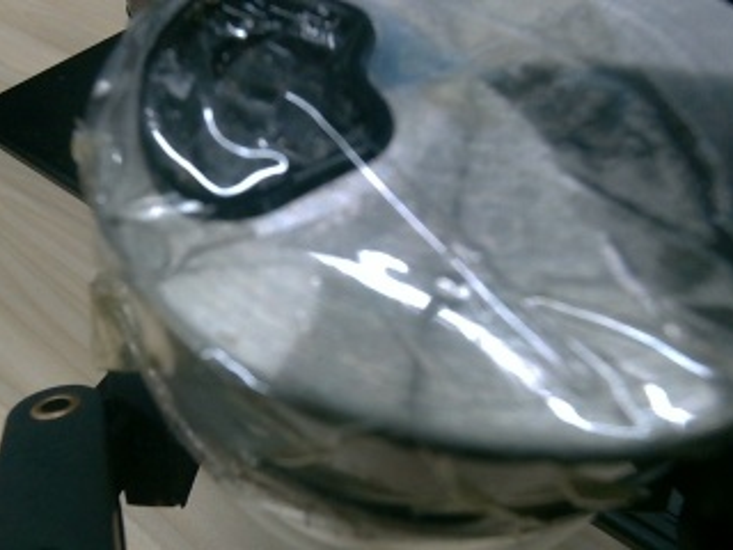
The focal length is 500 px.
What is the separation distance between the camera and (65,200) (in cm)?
24.2

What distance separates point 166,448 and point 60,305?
169 mm

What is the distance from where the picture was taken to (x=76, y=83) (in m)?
0.29

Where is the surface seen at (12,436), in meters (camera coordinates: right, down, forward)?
(-0.043, 0.020, 0.057)

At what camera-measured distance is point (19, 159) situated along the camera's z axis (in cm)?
25.5

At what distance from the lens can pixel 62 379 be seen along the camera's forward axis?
18.6 cm

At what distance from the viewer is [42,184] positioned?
24.8 centimetres

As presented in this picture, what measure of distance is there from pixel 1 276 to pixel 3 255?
1.3 cm

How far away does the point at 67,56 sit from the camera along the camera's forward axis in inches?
12.86

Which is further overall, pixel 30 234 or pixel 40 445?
pixel 30 234

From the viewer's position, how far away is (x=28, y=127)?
0.864 feet

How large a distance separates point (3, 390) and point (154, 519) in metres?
0.08

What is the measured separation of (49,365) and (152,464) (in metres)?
0.15

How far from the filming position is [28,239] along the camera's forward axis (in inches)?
8.92

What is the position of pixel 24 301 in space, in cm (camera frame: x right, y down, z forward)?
(-14.9, 1.1, 20.6)

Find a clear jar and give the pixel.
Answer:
[445,264]

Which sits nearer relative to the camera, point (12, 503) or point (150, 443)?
point (12, 503)
